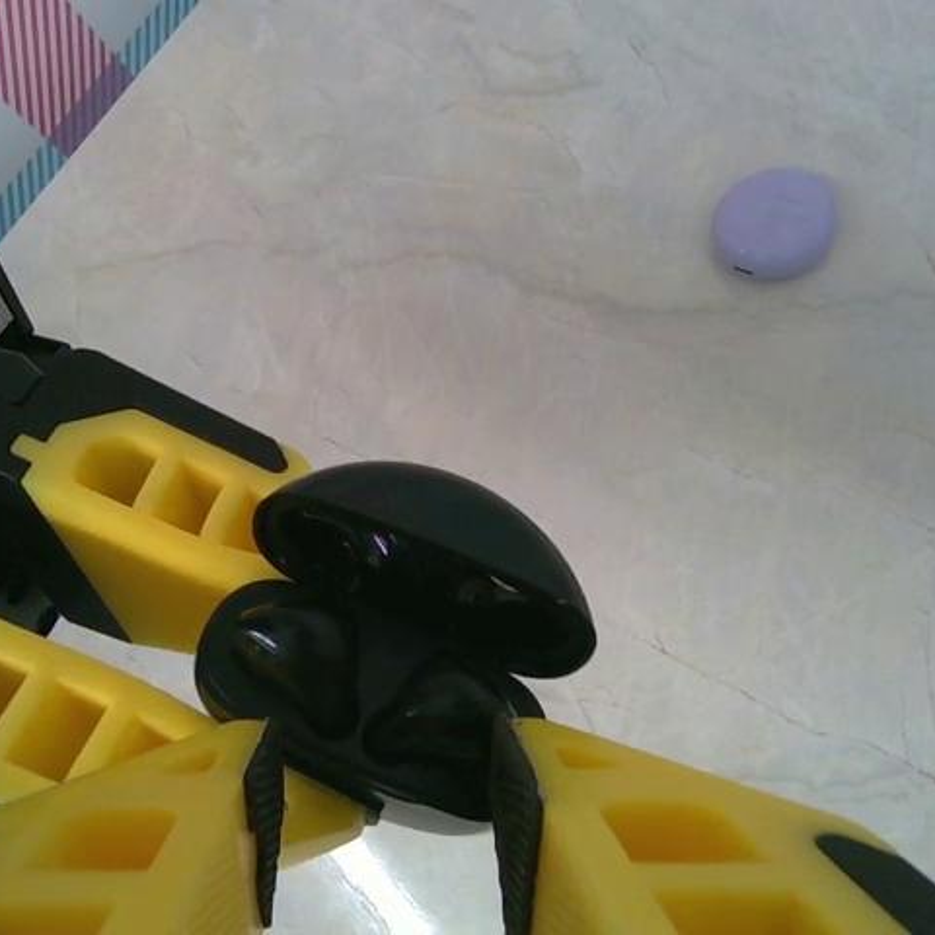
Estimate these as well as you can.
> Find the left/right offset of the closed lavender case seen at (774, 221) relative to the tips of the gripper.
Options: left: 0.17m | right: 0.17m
right: 0.17m
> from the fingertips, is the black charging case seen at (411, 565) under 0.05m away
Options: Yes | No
Yes
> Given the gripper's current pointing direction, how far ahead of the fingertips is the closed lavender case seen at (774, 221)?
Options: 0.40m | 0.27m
0.27m
